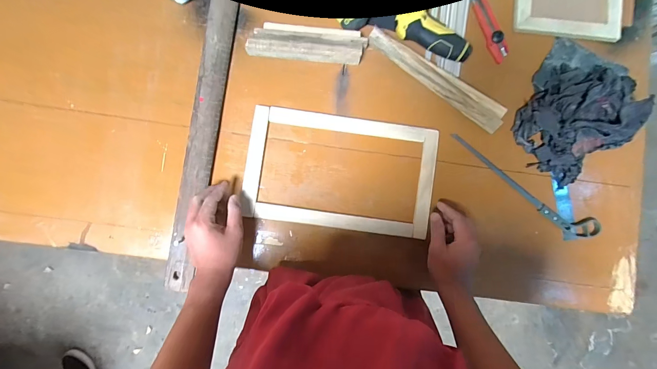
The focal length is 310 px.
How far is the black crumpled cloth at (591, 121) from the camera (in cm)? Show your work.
Edge pixels: (612, 62), (541, 171)
Real size ≈ 24.2 cm
Size in the image = √((612 - 541)² + (171 - 62)²) = 130 px
Depth = focal length · real size / size in the image = 310 · 24.2 / 130 = 57.7 cm
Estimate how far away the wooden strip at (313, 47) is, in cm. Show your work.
Edge pixels: (246, 40), (364, 51)
Real size ≈ 22.0 cm
Size in the image = √((364 - 246)² + (51 - 40)²) = 119 px
Depth = focal length · real size / size in the image = 310 · 22.0 / 119 = 57.3 cm
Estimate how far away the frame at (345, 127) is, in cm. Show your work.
Edge pixels: (245, 158), (432, 186)
Real size ≈ 35.5 cm
Size in the image = √((432 - 245)² + (186 - 158)²) = 189 px
Depth = focal length · real size / size in the image = 310 · 35.5 / 189 = 58.2 cm
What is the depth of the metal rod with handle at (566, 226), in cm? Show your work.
Edge pixels: (452, 137), (601, 228)
Real size ≈ 33.3 cm
Size in the image = √((601 - 452)² + (228 - 137)²) = 175 px
Depth = focal length · real size / size in the image = 310 · 33.3 / 175 = 59.0 cm
